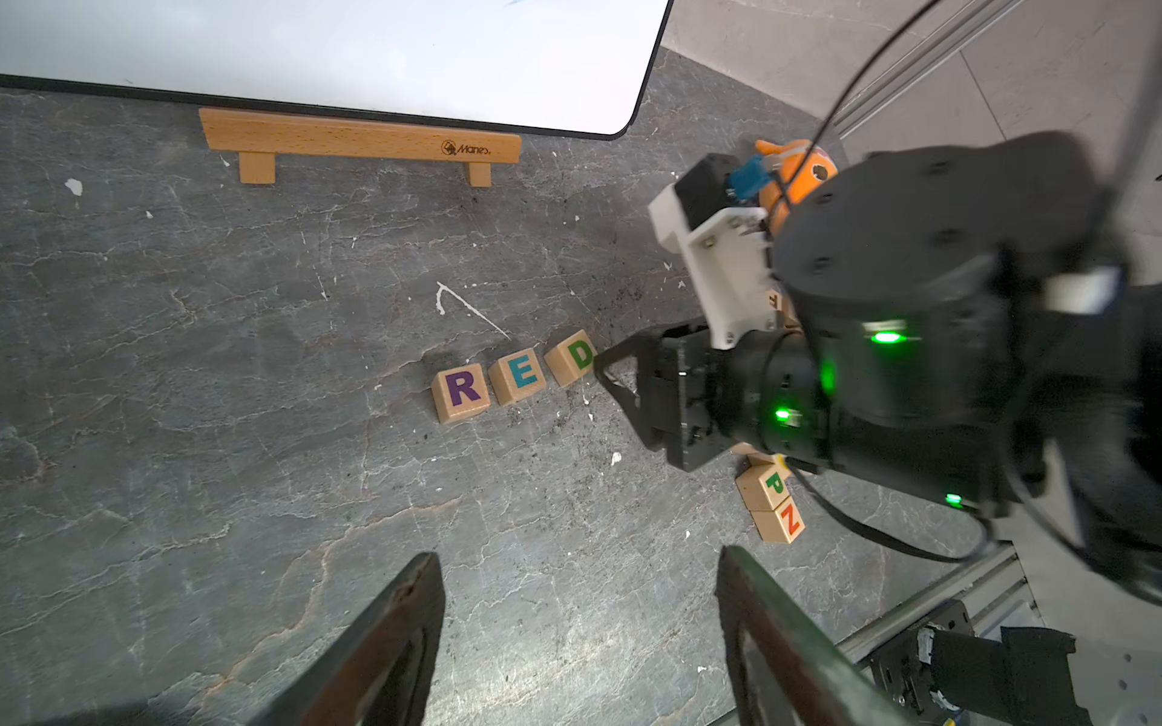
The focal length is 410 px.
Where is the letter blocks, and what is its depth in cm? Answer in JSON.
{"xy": [518, 377], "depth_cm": 28.8}
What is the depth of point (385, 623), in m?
0.074
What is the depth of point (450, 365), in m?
0.298
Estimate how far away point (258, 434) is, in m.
0.236
